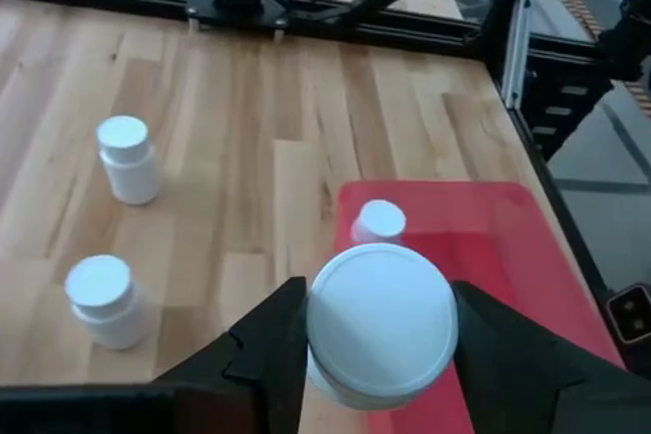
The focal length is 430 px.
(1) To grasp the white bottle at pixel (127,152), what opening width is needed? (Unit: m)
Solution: Probably around 0.039 m.
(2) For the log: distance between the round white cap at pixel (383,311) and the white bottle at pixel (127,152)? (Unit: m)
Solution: Estimated: 0.302 m.
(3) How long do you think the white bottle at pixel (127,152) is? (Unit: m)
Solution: It comes to about 0.076 m.
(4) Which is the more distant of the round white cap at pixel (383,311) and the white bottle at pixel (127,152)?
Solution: That's the white bottle.
